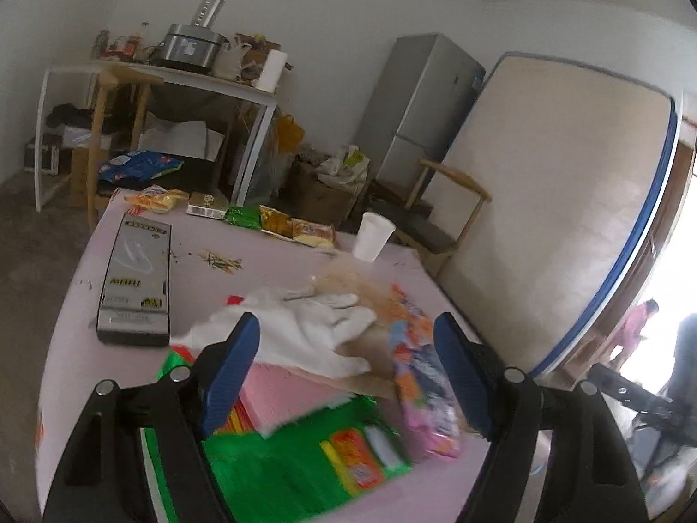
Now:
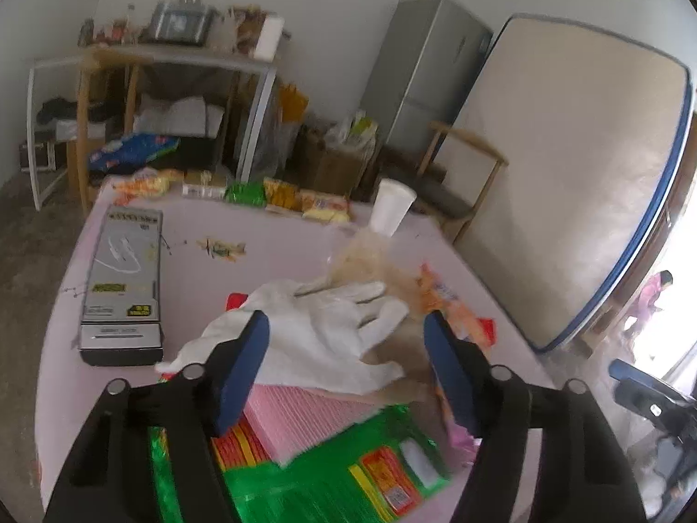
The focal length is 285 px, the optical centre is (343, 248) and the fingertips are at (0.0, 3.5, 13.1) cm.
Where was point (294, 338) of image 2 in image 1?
[280, 329]
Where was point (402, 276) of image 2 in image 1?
[374, 291]
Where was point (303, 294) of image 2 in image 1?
[291, 299]
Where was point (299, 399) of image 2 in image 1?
[282, 377]
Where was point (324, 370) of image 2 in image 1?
[303, 355]
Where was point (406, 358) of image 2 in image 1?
[374, 356]
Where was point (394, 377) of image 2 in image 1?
[362, 370]
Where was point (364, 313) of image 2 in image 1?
[338, 315]
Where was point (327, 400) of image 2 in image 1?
[304, 380]
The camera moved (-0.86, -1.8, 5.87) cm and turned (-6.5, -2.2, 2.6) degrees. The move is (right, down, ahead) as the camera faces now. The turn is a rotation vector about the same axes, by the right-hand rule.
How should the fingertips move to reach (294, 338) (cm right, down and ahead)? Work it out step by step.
Match in image 1: (280, 329)
Lens distortion: small
Without the rotation = (280, 329) rotated by (6.5, 2.2, -2.6) degrees = (296, 297)
Shift in y = 297 - 338 = -41 px
Pixels from centre = 297 - 248 = 49 px
Depth = (focal length · move down - pixels from centre · move ahead) / shift = (285 · (-1.8) - 49 · 5.87) / (-41) = (-513 - 287.63) / (-41) = -800.63 / (-41) = 19.5 cm
Right of the camera ≈ -3.6 cm
Down from the camera ≈ 6.5 cm
Offset = (right, down, depth) - fingertips = (-3.6, 6.5, 19.5) - (0.0, 3.5, 13.1) = (-3.6, 3.0, 6.4) cm
Would closing now pinch that exact spot? no
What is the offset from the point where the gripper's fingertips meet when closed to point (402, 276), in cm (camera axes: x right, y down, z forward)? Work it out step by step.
Match in image 1: (374, 291)
Lens distortion: small
Without the rotation = (374, 291) rotated by (6.5, 2.2, -2.6) degrees = (386, 257)
Shift in y = 257 - 276 = -19 px
Pixels from centre = 257 - 248 = 9 px
Depth = (focal length · move down - pixels from centre · move ahead) / shift = (285 · (-1.8) - 9 · 5.87) / (-19) = (-513 - 52.83) / (-19) = -565.83 / (-19) = 29.8 cm
Right of the camera = (x - centre x) · depth / focal length = (402 - 343) · 29.8 / 285 = 6.2 cm
Down from the camera = (y - centre y) · depth / focal length = (276 - 248) · 29.8 / 285 = 2.9 cm
Offset = (right, down, depth) - fingertips = (6.2, 2.9, 29.8) - (0.0, 3.5, 13.1) = (6.2, -0.6, 16.7) cm
Would closing now pinch that exact spot? no
